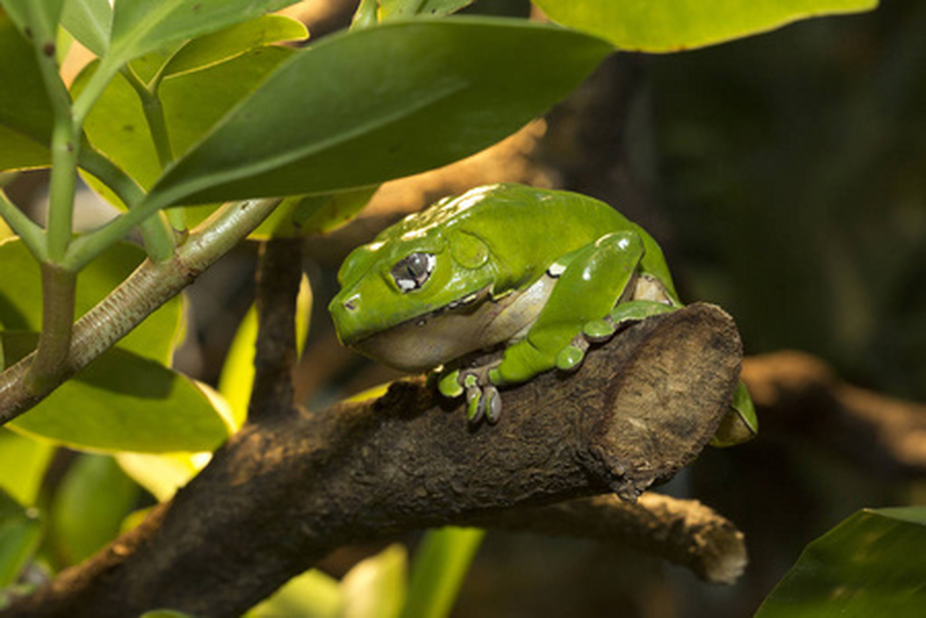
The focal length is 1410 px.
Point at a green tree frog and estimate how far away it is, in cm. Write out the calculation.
Pixel: (507, 291)
Opposite edges: (342, 287), (675, 295)
Apparent size = √((675 - 342)² + (295 - 287)²) = 333 px
Physical size ≈ 7.6 cm
Distance from the camera = focal length · physical size / apparent size = 1410 · 7.6 / 333 = 32.2 cm
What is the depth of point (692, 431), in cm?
29.7
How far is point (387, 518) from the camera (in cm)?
35.5
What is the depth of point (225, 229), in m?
0.302
